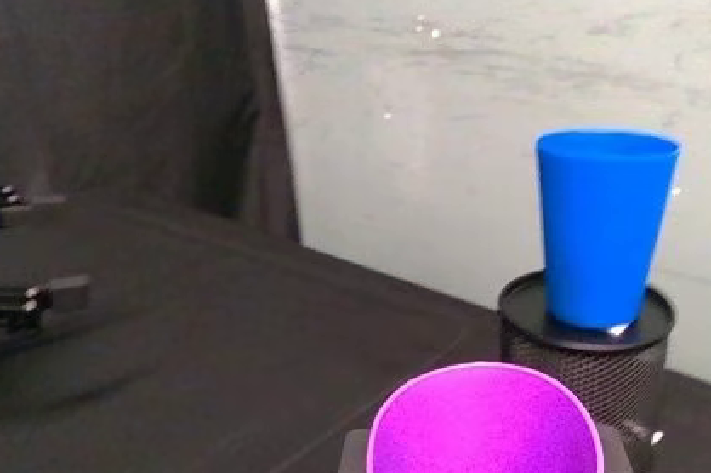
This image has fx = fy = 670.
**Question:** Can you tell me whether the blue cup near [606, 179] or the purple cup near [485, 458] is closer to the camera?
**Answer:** The nearer one is the purple cup.

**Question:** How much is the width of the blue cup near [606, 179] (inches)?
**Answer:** I'd put it at 2.0 in.

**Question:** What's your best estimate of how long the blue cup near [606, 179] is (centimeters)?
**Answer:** Probably 9.7 cm.

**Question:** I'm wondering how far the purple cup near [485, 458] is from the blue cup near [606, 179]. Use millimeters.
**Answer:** I'd say 142 mm.

